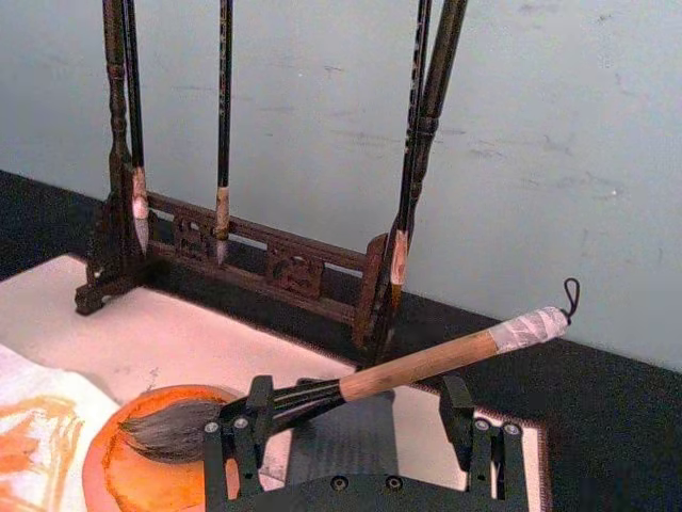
How far is point (568, 383) from where the picture was taken? Use millimeters. Leave out the unit.
368
How far is it from point (175, 107) over to point (442, 51)? Use millimeters. Leave out the unit.
387
I need the actual distance from point (336, 240) to point (618, 479), not the on-screen one. Use millimeters. Leave out the unit.
335
If you measured straight from point (568, 383) to point (591, 349) with a ruler, what would you get? Use millimeters. Leave out the unit.
75
how much further back is point (175, 107) compared to point (618, 479)
Use millimeters. Leave out the unit.
228
what is distance of point (456, 390) to the camera
Use millimeters. Leave out the unit.
152
Next: point (336, 240) or point (442, 51), which is closer to the camera?
point (442, 51)
